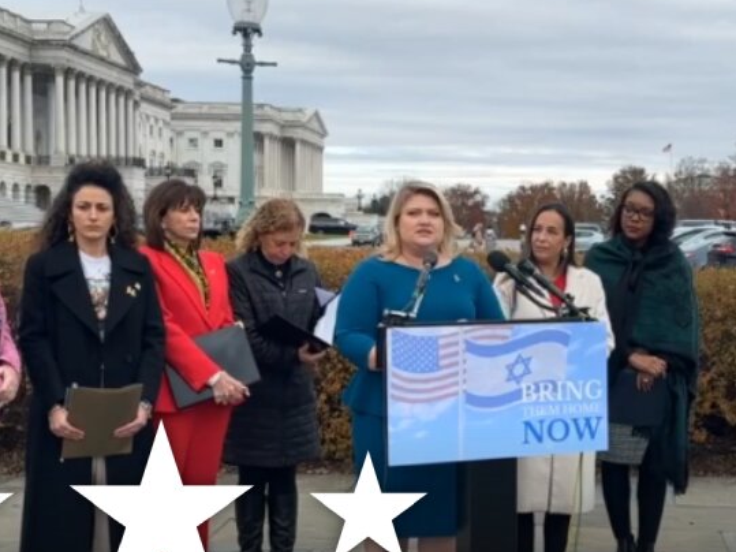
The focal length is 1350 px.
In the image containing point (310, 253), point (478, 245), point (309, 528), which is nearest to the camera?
point (309, 528)

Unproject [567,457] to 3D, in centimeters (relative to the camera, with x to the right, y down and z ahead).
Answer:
(90, 82, 605)

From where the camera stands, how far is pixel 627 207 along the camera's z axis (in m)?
6.43

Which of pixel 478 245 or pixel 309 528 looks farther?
pixel 478 245

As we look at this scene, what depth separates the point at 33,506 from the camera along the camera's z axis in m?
5.57

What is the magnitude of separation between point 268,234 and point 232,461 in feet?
3.78

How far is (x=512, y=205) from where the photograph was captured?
158 feet

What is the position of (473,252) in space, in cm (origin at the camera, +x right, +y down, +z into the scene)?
(90, -20, 1143)

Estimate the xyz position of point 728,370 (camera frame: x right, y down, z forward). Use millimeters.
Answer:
(2481, 654, 9127)

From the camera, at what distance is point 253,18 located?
16.9 m

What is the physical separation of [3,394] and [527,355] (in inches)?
80.3

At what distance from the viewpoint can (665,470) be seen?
6389mm

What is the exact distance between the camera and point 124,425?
218 inches

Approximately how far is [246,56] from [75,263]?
37.5ft

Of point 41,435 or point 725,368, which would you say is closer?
point 41,435

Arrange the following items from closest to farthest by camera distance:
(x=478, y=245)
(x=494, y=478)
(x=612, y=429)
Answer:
1. (x=494, y=478)
2. (x=612, y=429)
3. (x=478, y=245)

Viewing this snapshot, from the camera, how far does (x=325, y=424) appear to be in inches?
371

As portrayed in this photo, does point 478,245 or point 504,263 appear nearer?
point 504,263

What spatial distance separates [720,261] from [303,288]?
2343cm

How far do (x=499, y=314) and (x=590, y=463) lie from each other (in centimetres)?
162

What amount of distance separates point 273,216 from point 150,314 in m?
1.02

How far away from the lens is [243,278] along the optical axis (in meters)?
6.60

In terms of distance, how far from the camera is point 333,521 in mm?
8061
